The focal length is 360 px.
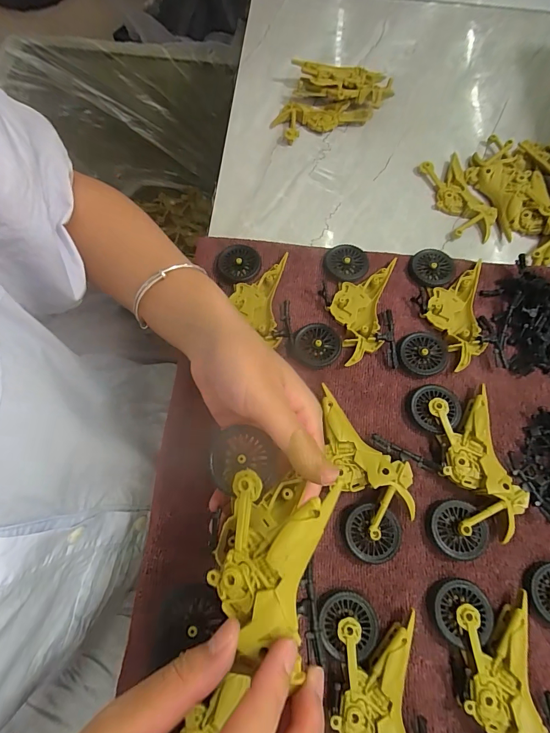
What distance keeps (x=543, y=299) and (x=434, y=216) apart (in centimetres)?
12.5

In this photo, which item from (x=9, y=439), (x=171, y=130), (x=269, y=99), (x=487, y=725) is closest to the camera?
(x=9, y=439)

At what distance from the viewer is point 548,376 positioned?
290mm

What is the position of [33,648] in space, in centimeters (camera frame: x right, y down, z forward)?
(-14.1, 16.5, 21.3)

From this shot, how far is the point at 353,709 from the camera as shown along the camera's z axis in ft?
0.679

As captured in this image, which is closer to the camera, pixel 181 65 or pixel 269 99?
pixel 269 99

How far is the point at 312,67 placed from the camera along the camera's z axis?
0.374 m

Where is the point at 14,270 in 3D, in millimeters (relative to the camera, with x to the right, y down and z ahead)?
(-154, -57, 216)

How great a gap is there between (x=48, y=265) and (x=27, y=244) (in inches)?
0.75

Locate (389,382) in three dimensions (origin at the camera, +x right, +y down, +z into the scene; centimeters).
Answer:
(9.0, 1.2, 28.7)

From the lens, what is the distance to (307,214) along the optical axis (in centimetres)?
34.7

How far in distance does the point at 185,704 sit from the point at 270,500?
3.42 inches

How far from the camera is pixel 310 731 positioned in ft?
0.437

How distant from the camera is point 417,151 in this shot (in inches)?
14.73

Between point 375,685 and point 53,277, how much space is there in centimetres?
31.2

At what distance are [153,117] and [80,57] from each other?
0.414 feet

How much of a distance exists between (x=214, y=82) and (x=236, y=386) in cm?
62.0

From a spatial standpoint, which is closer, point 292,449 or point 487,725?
point 292,449

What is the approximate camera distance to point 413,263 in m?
0.319

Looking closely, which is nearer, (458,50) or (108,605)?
(108,605)

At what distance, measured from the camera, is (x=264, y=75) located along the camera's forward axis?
1.343 feet

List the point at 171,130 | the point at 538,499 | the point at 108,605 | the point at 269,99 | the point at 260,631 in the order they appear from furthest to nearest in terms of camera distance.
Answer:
the point at 171,130 → the point at 269,99 → the point at 108,605 → the point at 538,499 → the point at 260,631

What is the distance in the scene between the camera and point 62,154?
9.39 inches
